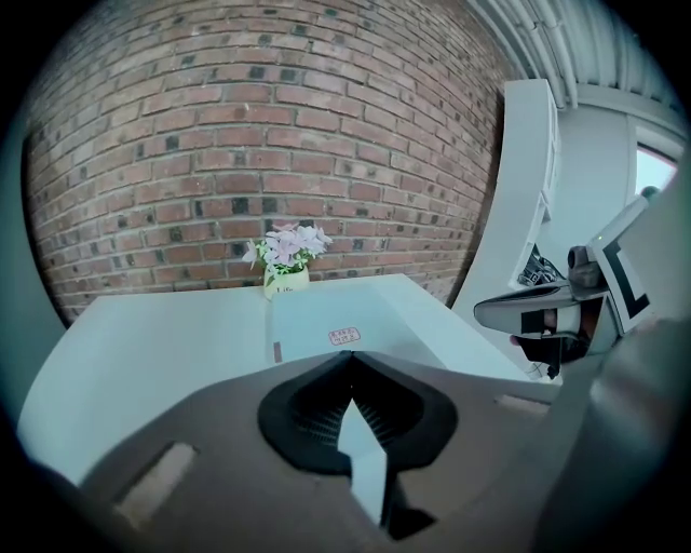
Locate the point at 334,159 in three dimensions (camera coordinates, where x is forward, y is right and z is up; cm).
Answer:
(38.5, -3.6, 30.8)

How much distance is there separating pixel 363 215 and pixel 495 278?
80.1 cm

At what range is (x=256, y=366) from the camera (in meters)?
0.237

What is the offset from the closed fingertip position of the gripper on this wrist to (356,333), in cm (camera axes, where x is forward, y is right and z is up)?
(15.3, 0.8, -4.6)

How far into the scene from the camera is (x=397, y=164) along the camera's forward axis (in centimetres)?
45.7

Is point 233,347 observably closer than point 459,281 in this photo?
Yes

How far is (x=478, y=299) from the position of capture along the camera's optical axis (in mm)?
795

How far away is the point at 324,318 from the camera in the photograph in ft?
0.941

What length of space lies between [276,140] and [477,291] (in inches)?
44.57

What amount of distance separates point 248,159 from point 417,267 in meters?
0.740

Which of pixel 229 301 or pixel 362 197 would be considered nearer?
pixel 229 301

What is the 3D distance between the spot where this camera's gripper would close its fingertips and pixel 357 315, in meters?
0.193

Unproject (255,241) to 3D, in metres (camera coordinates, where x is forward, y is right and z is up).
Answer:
(0.406, -0.251, 0.088)

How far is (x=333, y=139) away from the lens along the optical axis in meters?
0.358

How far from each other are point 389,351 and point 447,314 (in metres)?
0.295

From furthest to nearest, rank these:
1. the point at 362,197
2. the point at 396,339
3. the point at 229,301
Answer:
the point at 362,197 > the point at 229,301 > the point at 396,339

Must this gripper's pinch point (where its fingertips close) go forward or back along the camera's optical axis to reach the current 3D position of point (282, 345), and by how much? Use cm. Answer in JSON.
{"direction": "forward", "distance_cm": 11.3}

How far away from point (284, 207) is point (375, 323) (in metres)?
0.361

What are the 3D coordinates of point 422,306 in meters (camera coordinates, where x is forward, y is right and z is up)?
(0.452, 0.222, -0.096)

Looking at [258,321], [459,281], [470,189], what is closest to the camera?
[258,321]

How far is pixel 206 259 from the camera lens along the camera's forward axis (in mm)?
367

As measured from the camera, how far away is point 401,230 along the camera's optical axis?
0.587 metres

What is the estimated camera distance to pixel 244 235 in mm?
388

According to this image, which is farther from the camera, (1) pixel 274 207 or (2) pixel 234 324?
(1) pixel 274 207

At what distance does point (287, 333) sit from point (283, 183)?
14.01 inches

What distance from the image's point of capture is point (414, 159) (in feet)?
1.530

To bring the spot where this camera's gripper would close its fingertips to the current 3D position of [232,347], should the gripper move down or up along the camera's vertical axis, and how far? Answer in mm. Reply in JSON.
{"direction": "down", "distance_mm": 88}
